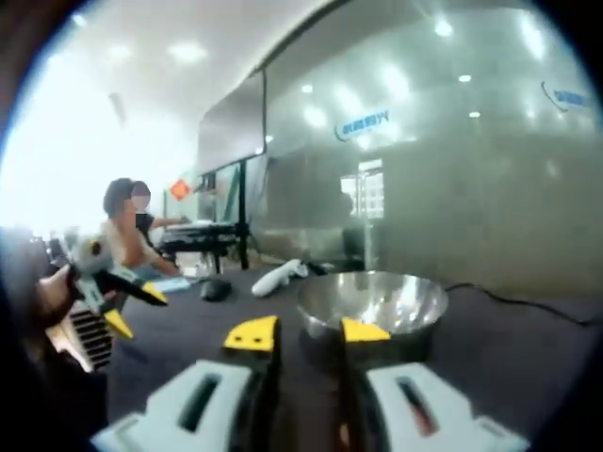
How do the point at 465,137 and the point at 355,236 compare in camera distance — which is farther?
the point at 355,236

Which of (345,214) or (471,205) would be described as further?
(345,214)

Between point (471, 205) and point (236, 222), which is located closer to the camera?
point (471, 205)

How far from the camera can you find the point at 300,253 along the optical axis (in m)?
0.969

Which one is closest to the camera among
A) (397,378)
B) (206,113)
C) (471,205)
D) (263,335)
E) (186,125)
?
(397,378)

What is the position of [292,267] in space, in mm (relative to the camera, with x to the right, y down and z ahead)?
(-50, 123, 592)

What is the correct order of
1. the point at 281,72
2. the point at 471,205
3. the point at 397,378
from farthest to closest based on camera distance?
1. the point at 281,72
2. the point at 471,205
3. the point at 397,378

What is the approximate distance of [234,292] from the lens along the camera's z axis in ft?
1.512

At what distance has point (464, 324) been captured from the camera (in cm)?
23.7

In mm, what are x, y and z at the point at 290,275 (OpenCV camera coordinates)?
(-56, 147, 592)

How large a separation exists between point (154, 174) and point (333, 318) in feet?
13.969

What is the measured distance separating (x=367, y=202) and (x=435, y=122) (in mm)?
356

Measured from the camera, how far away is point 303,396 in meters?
0.151

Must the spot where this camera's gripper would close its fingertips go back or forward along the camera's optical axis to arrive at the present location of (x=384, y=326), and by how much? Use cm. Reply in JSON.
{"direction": "forward", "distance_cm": 11.8}

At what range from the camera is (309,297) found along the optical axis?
0.270 metres

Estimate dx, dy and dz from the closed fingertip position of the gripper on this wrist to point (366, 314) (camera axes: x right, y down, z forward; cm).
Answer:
(7.7, 7.9, 15.0)

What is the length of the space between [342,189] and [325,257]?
0.297m

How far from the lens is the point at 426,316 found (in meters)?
0.213

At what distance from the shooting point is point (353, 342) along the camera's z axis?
0.078 m

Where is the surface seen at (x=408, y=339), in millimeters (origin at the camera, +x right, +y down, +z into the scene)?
(91, 103, 144)

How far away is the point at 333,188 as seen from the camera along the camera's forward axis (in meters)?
0.770

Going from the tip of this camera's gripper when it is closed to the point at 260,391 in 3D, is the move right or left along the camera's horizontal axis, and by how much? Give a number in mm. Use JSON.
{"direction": "left", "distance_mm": 26}

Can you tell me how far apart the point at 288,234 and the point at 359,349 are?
3.157 ft

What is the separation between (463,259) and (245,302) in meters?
0.560

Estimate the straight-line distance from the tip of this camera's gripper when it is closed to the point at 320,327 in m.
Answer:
0.062

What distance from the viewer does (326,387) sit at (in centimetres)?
16.6

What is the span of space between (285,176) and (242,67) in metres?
1.509
